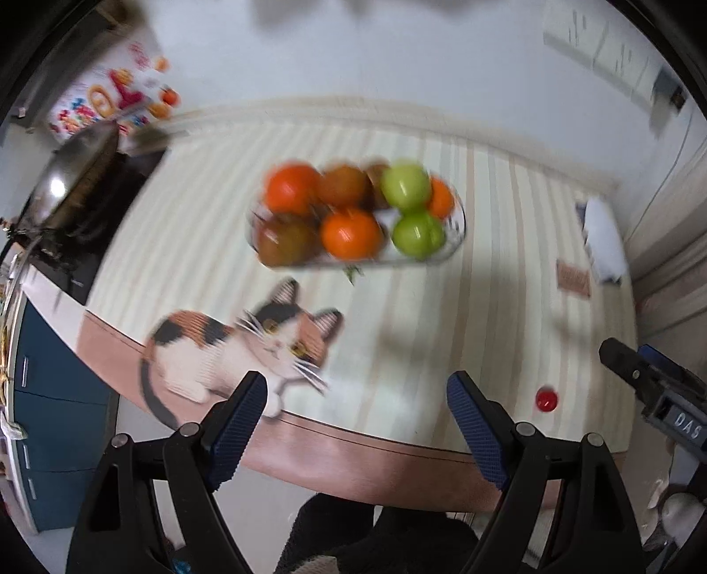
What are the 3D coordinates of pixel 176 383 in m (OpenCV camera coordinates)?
(-0.232, 0.108, 0.282)

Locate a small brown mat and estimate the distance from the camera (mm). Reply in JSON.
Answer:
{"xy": [575, 278], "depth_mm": 307}

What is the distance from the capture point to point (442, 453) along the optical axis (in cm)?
24.7

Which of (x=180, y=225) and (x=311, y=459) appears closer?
(x=311, y=459)

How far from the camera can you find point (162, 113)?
0.41 meters

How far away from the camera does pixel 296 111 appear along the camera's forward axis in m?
0.41

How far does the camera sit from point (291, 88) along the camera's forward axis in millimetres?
372

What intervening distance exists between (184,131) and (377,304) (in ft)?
2.04

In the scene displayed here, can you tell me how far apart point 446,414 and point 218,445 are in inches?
10.01

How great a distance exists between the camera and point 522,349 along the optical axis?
281 millimetres

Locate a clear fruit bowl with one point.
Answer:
[455, 245]

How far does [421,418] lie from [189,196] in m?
0.49

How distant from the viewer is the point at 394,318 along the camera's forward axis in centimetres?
30.1

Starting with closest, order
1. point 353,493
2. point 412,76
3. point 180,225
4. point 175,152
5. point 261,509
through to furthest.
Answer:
point 353,493 < point 412,76 < point 180,225 < point 175,152 < point 261,509

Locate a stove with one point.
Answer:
(132, 190)

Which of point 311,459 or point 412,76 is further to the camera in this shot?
point 412,76

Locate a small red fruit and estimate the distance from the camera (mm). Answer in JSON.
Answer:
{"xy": [546, 400], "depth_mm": 241}

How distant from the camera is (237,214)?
362 millimetres

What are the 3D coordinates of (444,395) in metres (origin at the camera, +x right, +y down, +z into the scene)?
(0.096, 0.104, 0.269)

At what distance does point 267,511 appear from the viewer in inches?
32.84

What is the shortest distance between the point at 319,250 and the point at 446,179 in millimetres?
229
